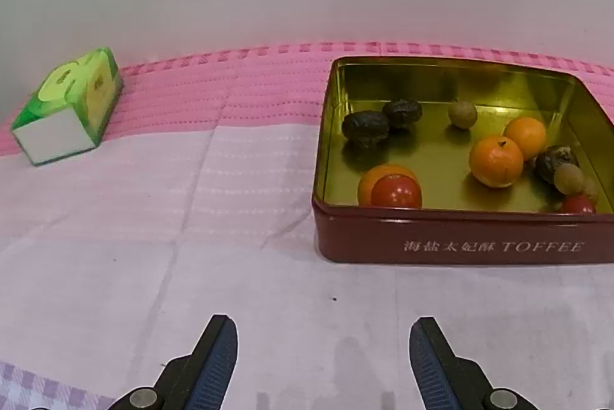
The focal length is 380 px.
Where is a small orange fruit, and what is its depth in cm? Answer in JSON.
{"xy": [497, 158], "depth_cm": 24.7}
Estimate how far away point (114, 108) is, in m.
0.392
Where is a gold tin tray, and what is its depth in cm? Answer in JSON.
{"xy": [466, 222], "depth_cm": 19.8}
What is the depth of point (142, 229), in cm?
26.9
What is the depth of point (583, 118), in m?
0.277
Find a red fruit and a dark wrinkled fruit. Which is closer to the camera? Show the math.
Red fruit: pixel (393, 191), depth ≈ 20.4 cm
Dark wrinkled fruit: pixel (366, 129), depth ≈ 28.4 cm
Depths: 20.4 < 28.4
Closer to the camera: red fruit
